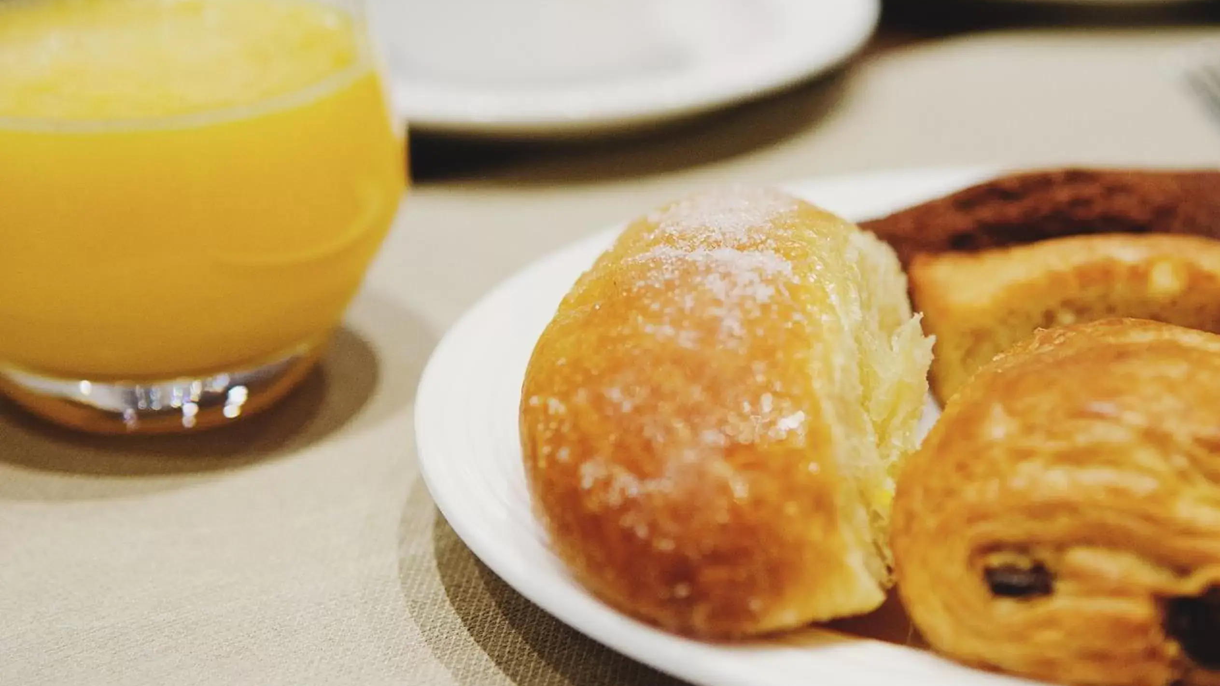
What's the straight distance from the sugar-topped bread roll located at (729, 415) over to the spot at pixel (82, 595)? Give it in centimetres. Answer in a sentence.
My estimate is 12.8 centimetres.
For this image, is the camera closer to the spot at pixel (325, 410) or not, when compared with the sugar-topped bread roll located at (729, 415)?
no
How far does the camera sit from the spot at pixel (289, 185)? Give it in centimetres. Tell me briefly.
Around 39.8 centimetres.
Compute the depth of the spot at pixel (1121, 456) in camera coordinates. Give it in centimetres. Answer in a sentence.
I'd estimate 32.1 centimetres.
